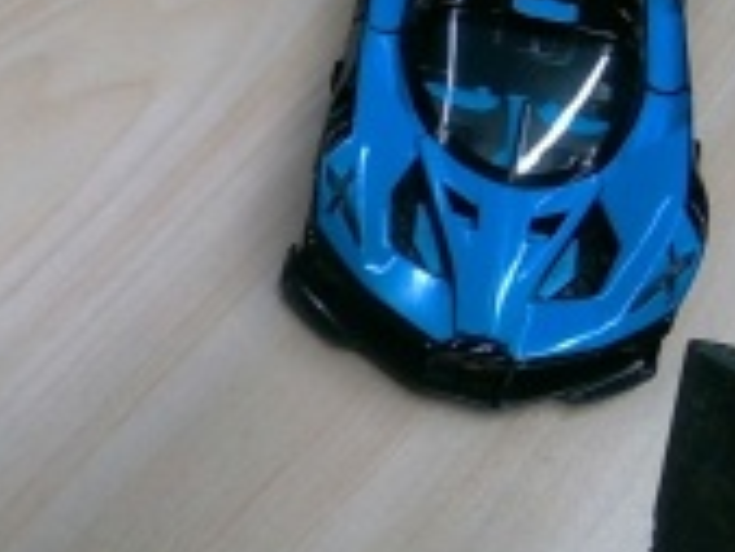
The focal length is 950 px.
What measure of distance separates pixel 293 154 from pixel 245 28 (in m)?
0.038

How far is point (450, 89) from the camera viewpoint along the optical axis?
0.176 meters

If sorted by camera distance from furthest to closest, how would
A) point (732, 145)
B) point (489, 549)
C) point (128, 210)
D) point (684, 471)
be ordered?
1. point (732, 145)
2. point (128, 210)
3. point (489, 549)
4. point (684, 471)

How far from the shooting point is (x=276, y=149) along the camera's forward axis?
19.4cm

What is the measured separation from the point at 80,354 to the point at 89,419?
1.3 cm

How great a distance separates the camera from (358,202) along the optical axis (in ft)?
0.535

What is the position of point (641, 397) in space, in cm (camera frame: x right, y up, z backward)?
(4.7, -2.2, -17.8)

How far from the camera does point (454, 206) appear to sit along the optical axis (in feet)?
0.545

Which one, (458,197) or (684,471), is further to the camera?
(458,197)

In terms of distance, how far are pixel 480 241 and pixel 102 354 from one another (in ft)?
0.220

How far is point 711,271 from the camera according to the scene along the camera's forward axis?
0.199 meters

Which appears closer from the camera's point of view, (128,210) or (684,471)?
(684,471)

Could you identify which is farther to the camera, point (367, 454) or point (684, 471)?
point (367, 454)

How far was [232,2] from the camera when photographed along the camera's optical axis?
0.708ft

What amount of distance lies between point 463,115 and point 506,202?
1.8 cm

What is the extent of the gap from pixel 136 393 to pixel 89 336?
0.014 m

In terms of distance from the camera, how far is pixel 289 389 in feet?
0.537

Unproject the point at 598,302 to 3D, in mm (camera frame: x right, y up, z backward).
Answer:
(37, -5, -164)

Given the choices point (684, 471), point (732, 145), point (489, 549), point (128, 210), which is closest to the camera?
point (684, 471)

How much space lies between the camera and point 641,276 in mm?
167

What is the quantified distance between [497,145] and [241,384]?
0.061m

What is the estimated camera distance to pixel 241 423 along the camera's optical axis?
0.158 meters

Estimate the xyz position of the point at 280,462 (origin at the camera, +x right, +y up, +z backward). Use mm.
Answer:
(-15, -31, -156)
